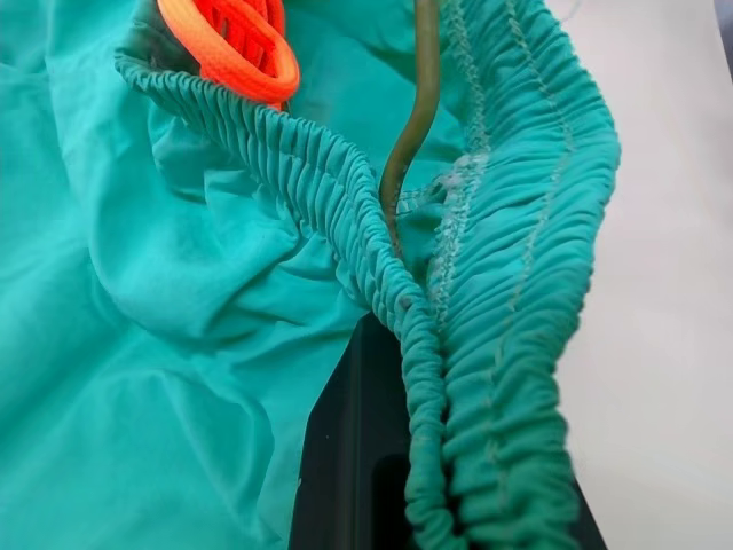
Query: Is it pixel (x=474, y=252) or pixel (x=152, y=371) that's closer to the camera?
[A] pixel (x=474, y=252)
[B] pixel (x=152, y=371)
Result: [A]
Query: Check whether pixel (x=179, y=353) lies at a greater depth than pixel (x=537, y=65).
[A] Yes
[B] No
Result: [A]
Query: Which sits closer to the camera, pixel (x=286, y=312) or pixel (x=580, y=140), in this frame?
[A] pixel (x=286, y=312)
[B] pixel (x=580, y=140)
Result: [B]
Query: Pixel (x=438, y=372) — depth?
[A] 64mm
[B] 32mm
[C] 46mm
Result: [A]
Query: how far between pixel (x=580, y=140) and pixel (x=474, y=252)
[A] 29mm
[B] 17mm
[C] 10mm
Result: [A]
